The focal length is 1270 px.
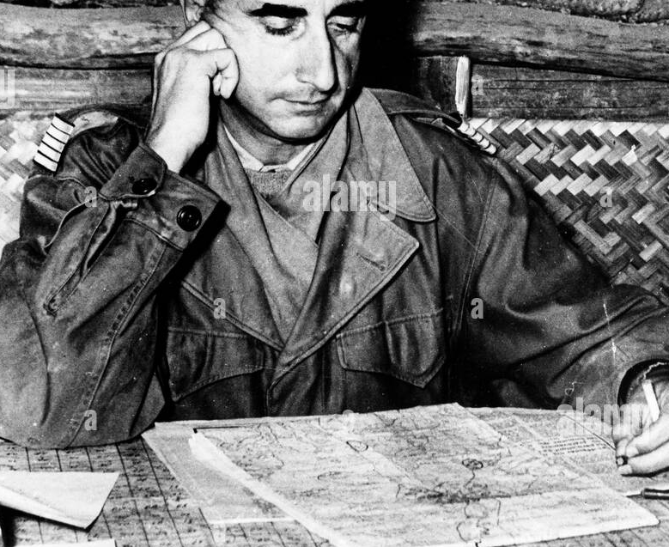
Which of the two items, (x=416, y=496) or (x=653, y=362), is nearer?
(x=416, y=496)

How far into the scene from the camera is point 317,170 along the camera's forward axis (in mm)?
2233

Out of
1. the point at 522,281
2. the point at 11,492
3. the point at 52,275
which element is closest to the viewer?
the point at 11,492

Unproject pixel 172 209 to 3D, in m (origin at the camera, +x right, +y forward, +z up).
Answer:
(-0.25, 1.95, 0.10)

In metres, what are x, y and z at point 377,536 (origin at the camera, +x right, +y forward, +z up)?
(0.05, 1.48, -0.30)

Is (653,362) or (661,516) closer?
(661,516)

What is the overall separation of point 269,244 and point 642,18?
1.00 meters

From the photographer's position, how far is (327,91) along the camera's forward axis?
2.10 metres

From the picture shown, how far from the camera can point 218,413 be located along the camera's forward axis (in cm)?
222

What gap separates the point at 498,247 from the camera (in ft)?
7.45

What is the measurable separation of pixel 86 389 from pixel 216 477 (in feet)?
1.01

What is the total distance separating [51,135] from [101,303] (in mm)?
353

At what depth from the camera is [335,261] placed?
2.19 meters

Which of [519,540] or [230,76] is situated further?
[230,76]

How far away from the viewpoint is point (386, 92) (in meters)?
2.34

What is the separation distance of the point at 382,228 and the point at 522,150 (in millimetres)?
481

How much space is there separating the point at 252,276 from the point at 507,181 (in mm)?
516

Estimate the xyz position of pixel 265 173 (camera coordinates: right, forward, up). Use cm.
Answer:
(-12, 224, 18)

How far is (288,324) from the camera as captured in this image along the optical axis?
85.9 inches

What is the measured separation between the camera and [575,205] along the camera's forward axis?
2609 millimetres

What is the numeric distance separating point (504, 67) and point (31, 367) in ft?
3.93

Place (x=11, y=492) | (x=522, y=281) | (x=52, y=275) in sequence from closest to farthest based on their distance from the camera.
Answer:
(x=11, y=492)
(x=52, y=275)
(x=522, y=281)

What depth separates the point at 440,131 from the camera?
2360 millimetres
